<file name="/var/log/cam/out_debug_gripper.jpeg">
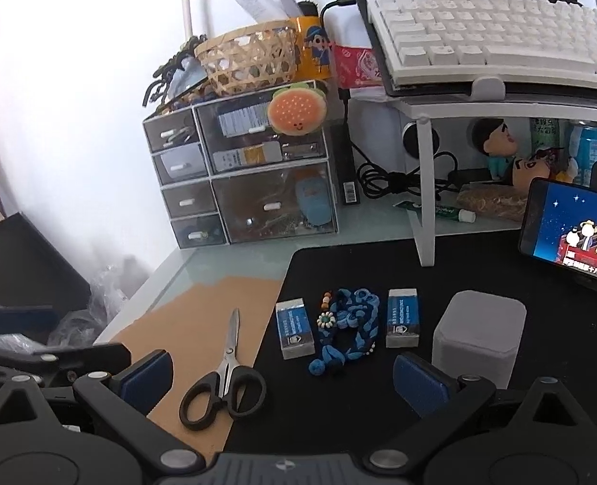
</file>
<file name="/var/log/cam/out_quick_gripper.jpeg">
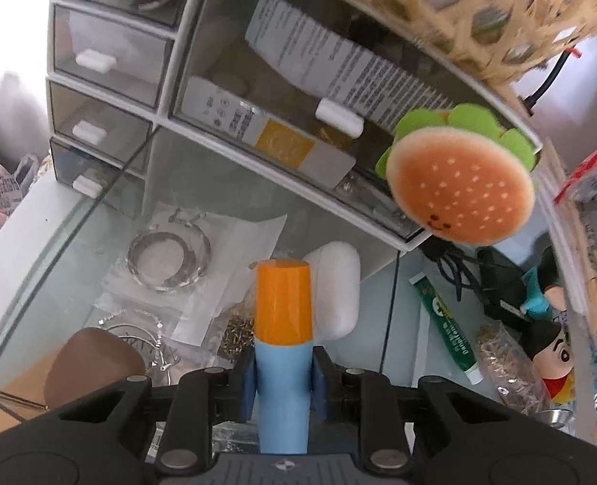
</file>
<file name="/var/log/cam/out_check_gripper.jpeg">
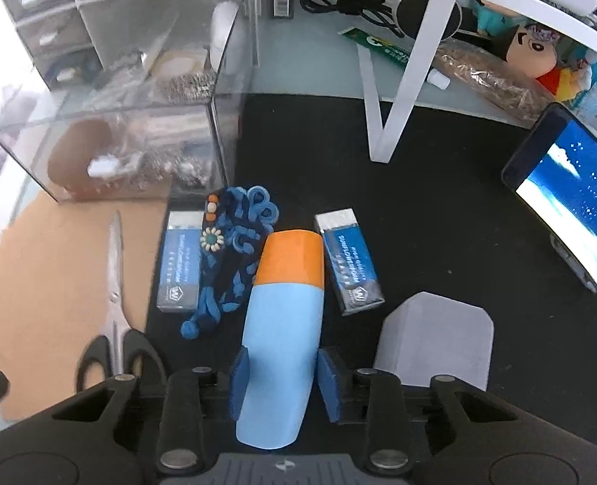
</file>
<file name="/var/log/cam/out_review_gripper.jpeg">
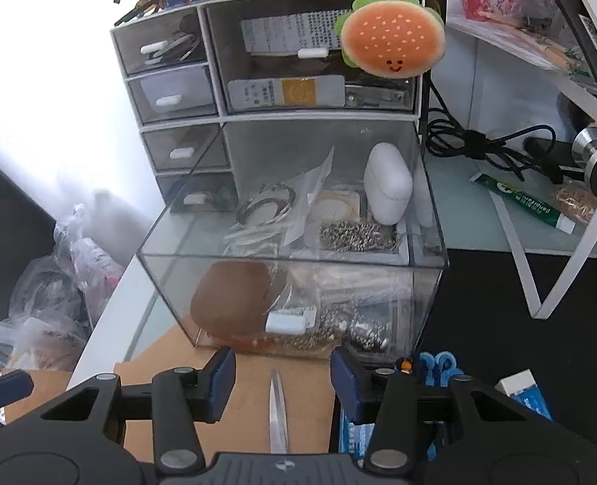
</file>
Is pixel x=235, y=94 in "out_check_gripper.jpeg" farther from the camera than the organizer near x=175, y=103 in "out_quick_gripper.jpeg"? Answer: Yes
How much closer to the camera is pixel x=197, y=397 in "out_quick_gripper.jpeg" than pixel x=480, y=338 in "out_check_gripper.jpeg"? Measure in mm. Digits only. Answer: 77
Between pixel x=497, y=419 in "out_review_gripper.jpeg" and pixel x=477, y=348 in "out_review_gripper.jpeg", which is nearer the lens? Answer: pixel x=497, y=419 in "out_review_gripper.jpeg"
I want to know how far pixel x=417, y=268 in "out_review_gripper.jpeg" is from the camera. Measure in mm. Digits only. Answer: 140
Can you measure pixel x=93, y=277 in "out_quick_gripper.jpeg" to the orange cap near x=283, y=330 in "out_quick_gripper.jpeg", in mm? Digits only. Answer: 148
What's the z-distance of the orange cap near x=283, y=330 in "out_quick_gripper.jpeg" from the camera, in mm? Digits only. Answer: 117
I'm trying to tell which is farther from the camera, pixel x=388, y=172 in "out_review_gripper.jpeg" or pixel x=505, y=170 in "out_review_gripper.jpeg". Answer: pixel x=505, y=170 in "out_review_gripper.jpeg"
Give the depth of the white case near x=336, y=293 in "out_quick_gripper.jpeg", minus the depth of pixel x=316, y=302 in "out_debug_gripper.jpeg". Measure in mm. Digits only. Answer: -121
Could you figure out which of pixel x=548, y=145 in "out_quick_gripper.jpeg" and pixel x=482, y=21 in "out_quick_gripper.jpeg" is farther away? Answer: pixel x=548, y=145 in "out_quick_gripper.jpeg"
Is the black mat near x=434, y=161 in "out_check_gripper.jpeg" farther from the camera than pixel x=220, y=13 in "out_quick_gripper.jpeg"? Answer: Yes
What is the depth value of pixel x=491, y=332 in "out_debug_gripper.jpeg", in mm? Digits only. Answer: 174
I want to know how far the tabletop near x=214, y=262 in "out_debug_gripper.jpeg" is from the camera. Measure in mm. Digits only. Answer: 432
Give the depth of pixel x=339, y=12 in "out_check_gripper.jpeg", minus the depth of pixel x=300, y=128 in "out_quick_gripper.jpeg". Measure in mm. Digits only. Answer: 182
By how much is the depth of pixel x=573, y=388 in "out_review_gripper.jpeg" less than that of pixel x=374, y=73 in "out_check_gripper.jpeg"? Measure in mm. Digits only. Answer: 125
